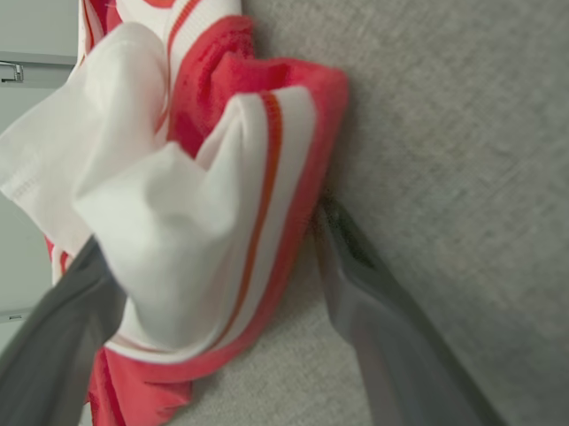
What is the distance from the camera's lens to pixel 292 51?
0.097 meters

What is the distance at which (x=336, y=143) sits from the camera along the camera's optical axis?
0.305 feet

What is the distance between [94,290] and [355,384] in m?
0.062

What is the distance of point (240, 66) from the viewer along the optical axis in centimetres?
9.0

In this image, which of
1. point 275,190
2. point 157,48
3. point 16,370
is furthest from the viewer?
point 157,48

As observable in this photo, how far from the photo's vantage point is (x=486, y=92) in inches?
2.68

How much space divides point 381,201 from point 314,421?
65 mm

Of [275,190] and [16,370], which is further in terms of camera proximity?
[275,190]

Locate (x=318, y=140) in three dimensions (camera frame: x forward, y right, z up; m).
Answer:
(0.083, 0.006, 0.014)

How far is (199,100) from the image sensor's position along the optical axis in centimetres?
9.7

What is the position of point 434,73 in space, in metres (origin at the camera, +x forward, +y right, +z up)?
(0.073, 0.024, 0.022)

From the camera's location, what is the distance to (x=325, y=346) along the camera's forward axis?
4.29 inches

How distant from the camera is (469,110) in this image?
0.071 m

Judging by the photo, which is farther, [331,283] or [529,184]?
[331,283]

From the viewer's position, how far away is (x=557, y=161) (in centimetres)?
6.4

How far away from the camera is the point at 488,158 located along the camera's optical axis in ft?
0.232

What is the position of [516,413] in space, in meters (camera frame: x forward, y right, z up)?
(0.079, 0.037, -0.032)

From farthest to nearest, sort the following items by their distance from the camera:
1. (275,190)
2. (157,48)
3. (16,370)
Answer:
(157,48) → (275,190) → (16,370)

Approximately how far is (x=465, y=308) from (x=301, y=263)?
0.039m
